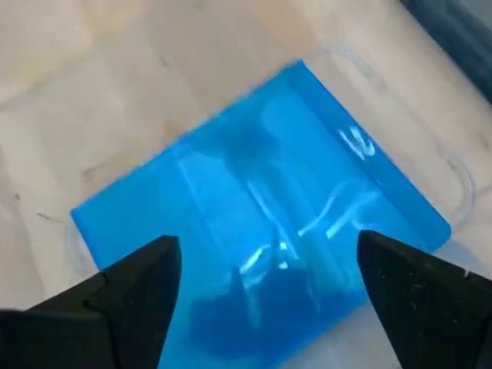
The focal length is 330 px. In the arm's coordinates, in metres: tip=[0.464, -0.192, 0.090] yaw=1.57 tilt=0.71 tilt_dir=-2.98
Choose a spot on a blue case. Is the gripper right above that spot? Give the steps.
Blue case: pixel (258, 231)
Spot straight below the gripper: (279, 267)
Error right in the picture ≈ -0.011 m
Error up in the picture ≈ 0.020 m
Picture right, in the arm's axes = (cos(yaw), sin(yaw)) = (cos(1.57), sin(1.57)) = (0.001, 1.000)
Picture up, in the arm's axes = (-sin(yaw), cos(yaw)) = (-1.000, 0.001)
Move = error right · picture right + error up · picture up = -0.011 · (0.001, 1.000) + 0.020 · (-1.000, 0.001) = (-0.020, -0.011) m
Goal = tip + move = (0.464, -0.192) + (-0.020, -0.011) = (0.444, -0.203) m
Distance to move = √((-0.020)² + (-0.011)²) = 0.023 m
Lined up (within 0.02 m)? 0.023 ≥ 0.02, so no
